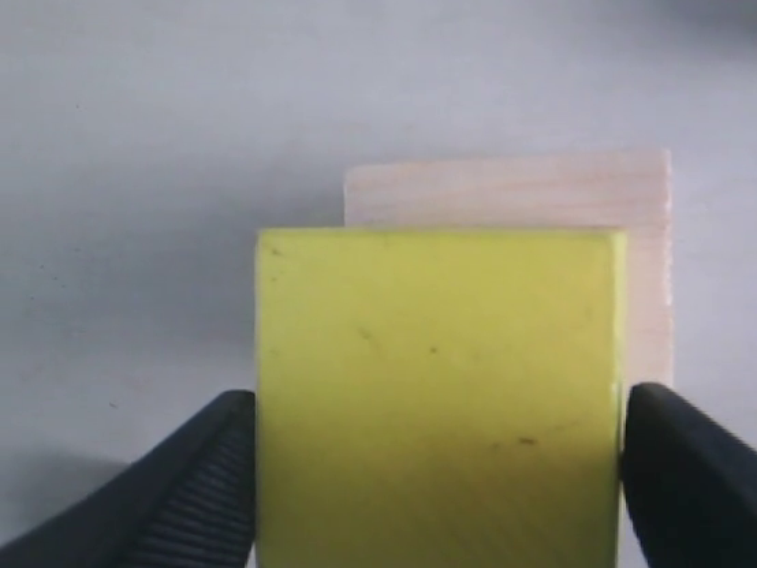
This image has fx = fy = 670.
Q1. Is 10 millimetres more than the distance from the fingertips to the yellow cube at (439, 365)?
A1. No.

